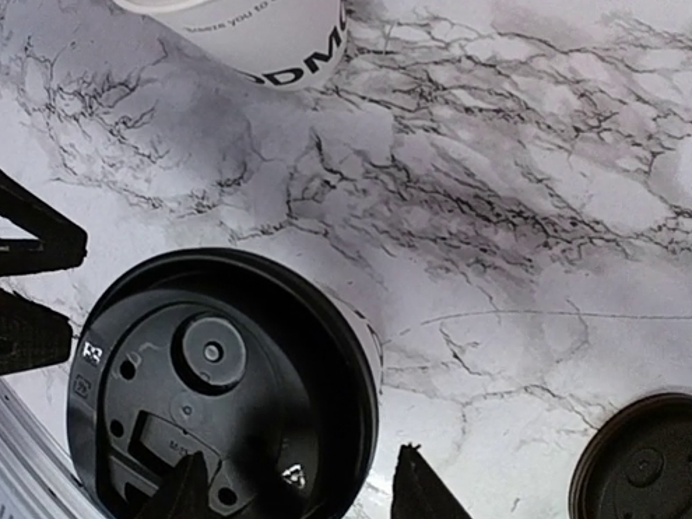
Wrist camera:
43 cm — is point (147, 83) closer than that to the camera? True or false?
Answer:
True
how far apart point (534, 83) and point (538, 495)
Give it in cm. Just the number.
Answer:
19.7
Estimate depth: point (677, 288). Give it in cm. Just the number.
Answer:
19.2
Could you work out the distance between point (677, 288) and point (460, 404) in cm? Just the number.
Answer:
11.7
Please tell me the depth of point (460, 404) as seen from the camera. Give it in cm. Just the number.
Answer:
21.3
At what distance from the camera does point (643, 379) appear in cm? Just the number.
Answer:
19.3
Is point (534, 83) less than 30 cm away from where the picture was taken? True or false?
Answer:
True
